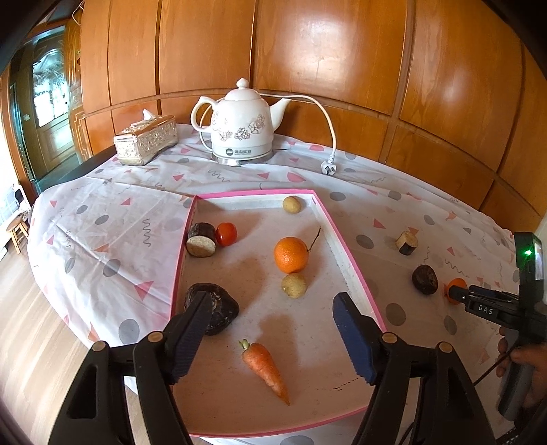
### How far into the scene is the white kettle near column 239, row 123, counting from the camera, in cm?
38.1 cm.

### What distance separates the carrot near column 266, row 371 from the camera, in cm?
14.2 cm.

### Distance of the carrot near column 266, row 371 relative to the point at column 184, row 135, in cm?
67.1 cm.

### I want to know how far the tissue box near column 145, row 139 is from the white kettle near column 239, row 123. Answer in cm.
26.2 cm.

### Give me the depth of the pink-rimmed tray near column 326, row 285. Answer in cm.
22.4 cm.

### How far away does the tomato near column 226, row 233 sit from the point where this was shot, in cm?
24.5 cm.

